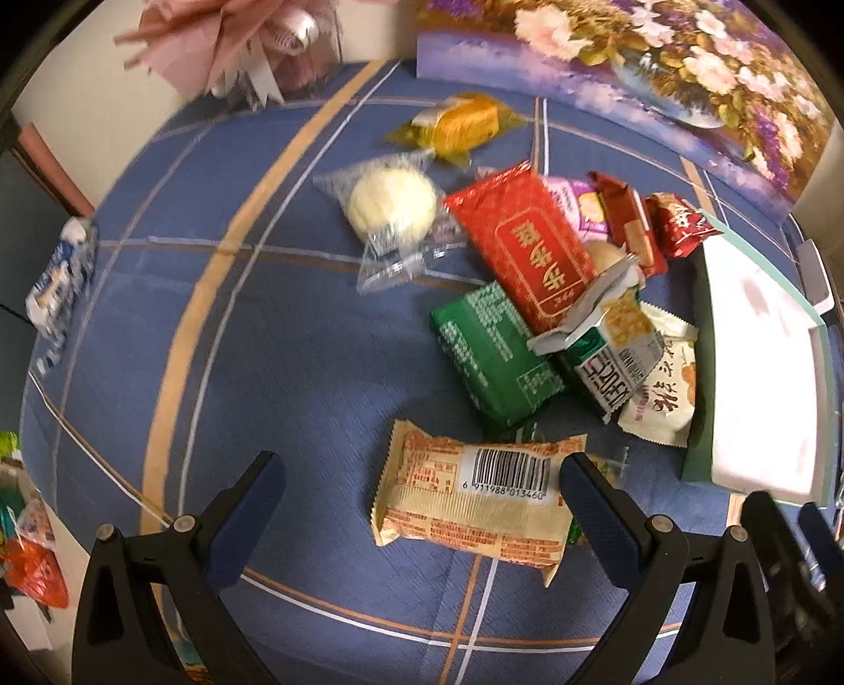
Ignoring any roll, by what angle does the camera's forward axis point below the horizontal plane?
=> 70°
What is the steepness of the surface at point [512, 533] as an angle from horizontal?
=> 24°
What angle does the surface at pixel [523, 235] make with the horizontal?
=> 23°
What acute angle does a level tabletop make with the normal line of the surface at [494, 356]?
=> 88°
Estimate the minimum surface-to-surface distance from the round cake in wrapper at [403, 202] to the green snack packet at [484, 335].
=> 4 cm
